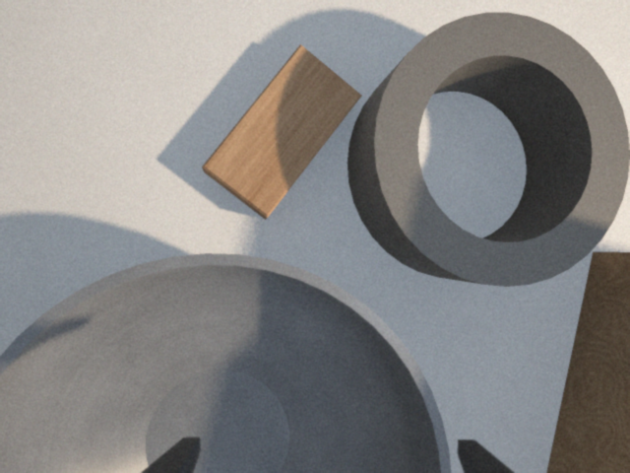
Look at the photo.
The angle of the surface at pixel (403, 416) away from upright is 26°.
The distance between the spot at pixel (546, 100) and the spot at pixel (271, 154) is 12.5 centimeters.
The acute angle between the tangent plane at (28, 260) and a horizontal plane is 0°.
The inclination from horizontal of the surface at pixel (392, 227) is 90°.
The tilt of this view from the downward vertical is 9°.
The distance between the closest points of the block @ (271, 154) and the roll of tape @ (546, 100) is 0.4 centimeters.
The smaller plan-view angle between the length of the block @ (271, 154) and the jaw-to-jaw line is 52°.
